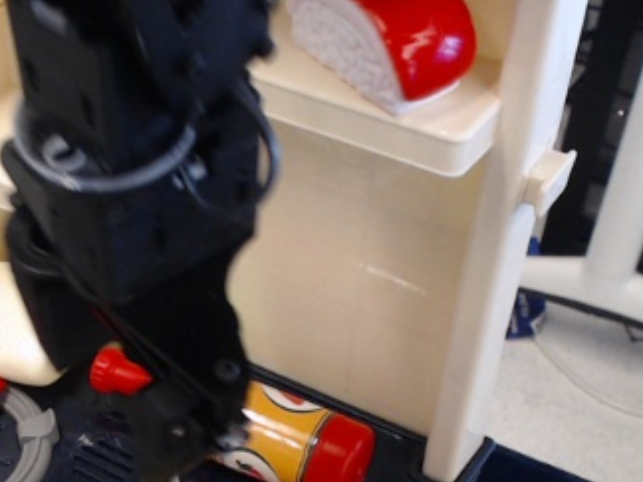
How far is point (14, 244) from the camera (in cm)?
32.6
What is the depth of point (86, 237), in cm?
28.2
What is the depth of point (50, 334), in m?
0.353
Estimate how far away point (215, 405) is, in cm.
29.3
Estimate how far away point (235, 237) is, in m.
0.305
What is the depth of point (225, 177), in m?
0.285
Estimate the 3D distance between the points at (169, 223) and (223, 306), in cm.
2.4
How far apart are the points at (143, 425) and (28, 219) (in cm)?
6.7
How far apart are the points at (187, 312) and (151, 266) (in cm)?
1.4
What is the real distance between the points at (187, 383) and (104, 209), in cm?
4.9
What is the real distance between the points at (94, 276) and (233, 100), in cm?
5.4
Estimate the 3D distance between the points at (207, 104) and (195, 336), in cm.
5.4
